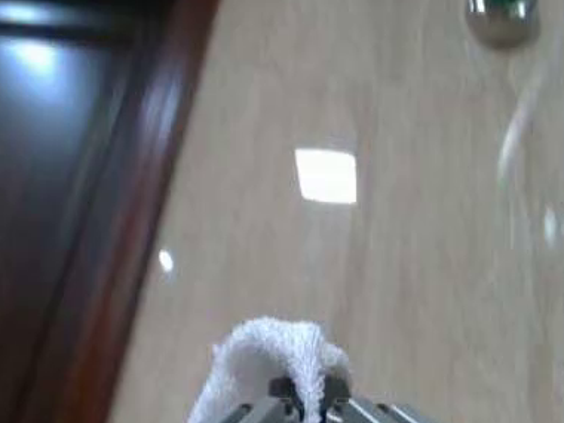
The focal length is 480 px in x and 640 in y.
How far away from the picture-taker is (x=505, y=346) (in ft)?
1.17

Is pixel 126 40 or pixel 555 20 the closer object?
pixel 555 20

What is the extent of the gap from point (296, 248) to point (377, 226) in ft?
0.23

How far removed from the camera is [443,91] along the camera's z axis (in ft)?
1.50

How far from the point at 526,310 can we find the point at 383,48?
0.23 metres

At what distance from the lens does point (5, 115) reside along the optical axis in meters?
0.60

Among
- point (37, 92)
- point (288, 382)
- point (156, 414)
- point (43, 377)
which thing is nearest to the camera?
point (288, 382)

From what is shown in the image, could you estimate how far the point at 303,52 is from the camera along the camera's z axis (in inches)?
19.76

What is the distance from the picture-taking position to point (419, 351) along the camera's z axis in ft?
1.20

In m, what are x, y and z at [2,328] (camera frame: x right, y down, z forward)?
(-0.304, 0.096, 0.518)

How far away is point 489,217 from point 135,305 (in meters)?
0.30

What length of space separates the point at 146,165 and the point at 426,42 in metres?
0.29

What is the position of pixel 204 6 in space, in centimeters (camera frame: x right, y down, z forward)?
(-8.4, -16.6, 52.9)

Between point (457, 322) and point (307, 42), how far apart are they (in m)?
0.26

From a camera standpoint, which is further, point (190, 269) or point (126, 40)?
point (126, 40)

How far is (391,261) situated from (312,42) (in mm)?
205

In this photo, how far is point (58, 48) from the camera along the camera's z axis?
608mm

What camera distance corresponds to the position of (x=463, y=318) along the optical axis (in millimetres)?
369

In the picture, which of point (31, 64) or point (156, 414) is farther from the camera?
point (31, 64)

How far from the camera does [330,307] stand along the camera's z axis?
1.276ft

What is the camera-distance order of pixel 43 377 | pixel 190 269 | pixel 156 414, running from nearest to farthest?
pixel 156 414 < pixel 190 269 < pixel 43 377

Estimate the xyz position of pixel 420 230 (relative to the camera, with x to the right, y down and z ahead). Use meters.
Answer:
(0.118, 0.013, 0.405)

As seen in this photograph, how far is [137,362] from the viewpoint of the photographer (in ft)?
1.30
